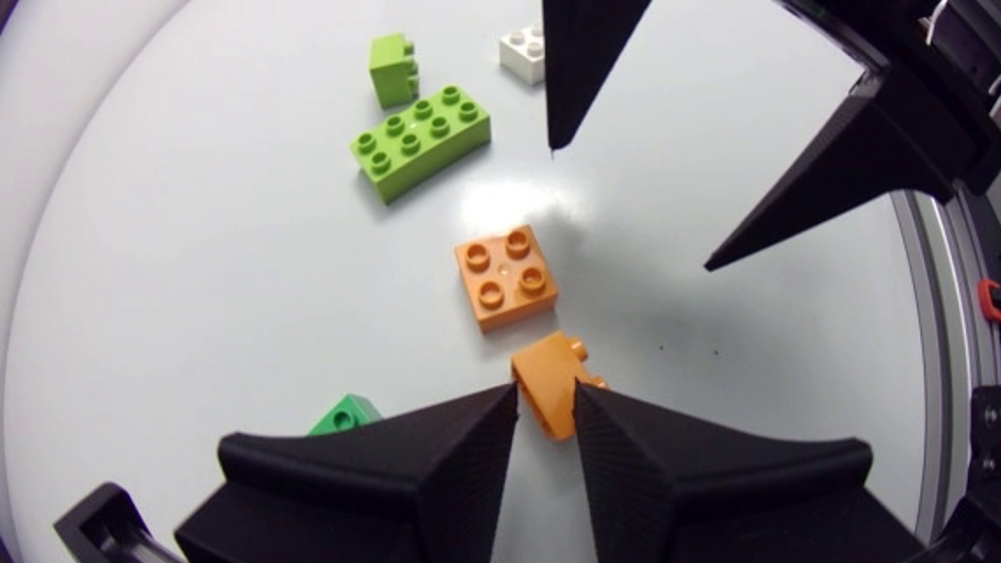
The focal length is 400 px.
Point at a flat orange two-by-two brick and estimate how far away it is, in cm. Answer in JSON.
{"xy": [505, 277], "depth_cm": 14.7}
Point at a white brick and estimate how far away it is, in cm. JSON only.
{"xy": [523, 51], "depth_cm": 19.6}
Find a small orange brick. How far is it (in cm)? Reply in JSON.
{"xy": [553, 379], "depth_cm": 13.0}
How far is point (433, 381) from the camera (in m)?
0.150
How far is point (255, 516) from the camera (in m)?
0.036
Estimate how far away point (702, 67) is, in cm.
23.1
